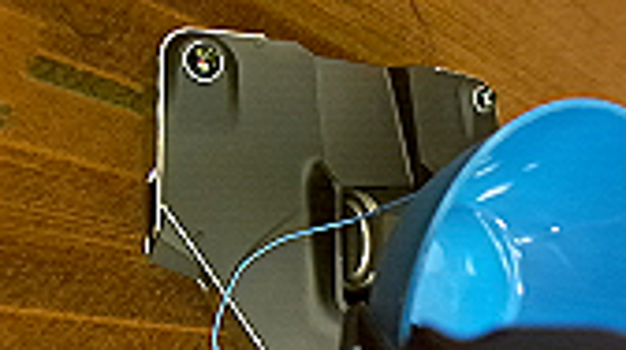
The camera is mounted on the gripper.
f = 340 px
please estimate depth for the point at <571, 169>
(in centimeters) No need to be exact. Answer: 16
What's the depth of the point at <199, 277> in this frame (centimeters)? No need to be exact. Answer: 42
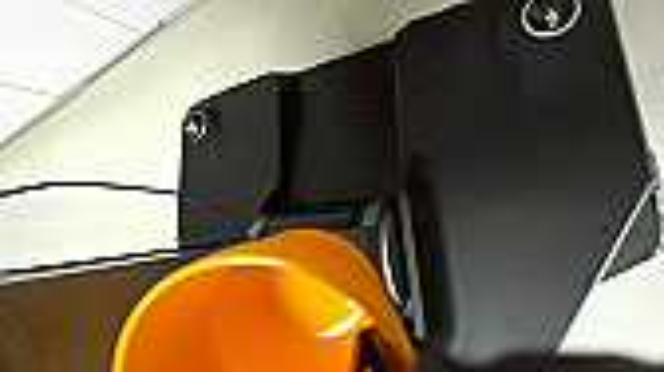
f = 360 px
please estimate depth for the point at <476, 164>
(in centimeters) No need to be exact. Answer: 40
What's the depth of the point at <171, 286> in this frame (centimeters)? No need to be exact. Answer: 12
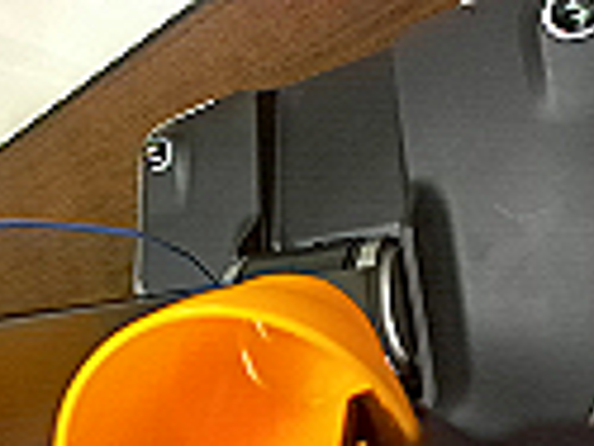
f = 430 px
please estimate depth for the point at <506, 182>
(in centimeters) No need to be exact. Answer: 39
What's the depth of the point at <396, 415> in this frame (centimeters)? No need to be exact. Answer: 10
